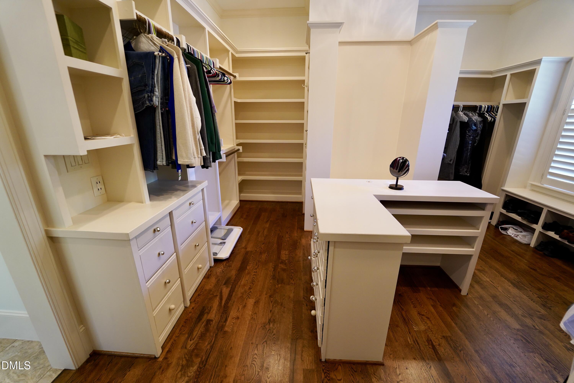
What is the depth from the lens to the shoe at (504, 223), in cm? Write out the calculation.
Edge pixels: (494, 226), (516, 223)
True size across the view ~ 30.7 cm
Apparent size = sqrt((516 - 494)**2 + (226 - 223)**2) = 22 px
Focal length ~ 220 px
Distance = focal length * true size / apparent size = 220 * 30.7 / 22 = 307.0 cm
